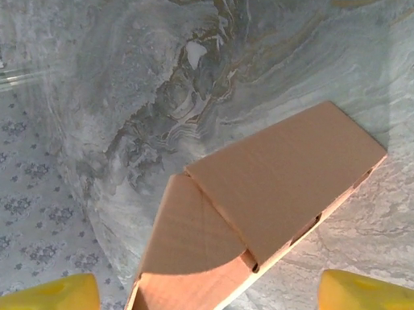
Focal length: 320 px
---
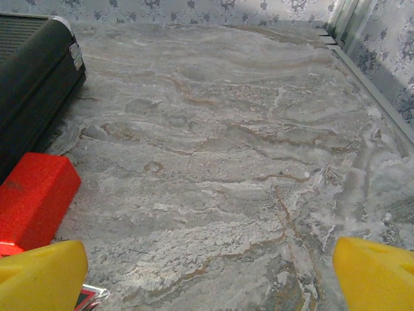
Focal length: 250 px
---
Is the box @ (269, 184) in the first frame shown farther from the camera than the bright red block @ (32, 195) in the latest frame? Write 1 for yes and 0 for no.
0
